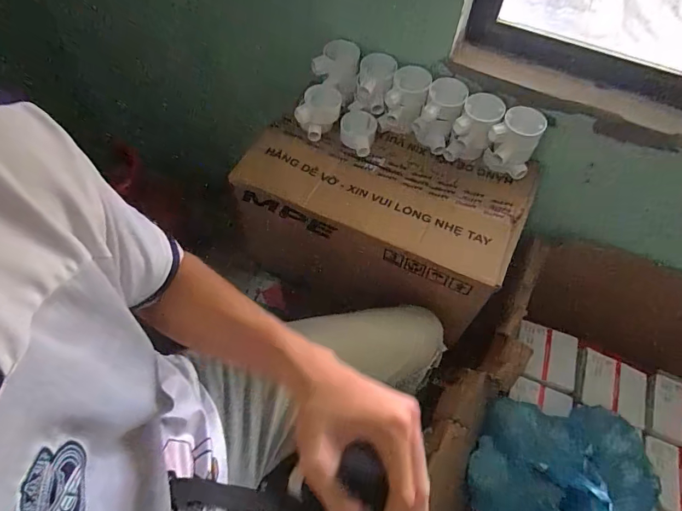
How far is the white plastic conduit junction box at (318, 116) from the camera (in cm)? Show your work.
Edge pixels: (340, 93), (307, 138)
Actual size ≈ 10.0 cm
Size in pixels = √((340 - 307)² + (138 - 93)²) = 56 px
Focal length ≈ 420 px
Distance from the camera = focal length · actual size / size in pixels = 420 · 10.0 / 56 = 75.0 cm
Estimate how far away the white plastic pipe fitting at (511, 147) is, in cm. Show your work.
Edge pixels: (527, 106), (498, 172)
Actual size ≈ 12.1 cm
Size in pixels = √((527 - 498)² + (172 - 106)²) = 72 px
Distance from the camera = focal length · actual size / size in pixels = 420 · 12.1 / 72 = 70.6 cm
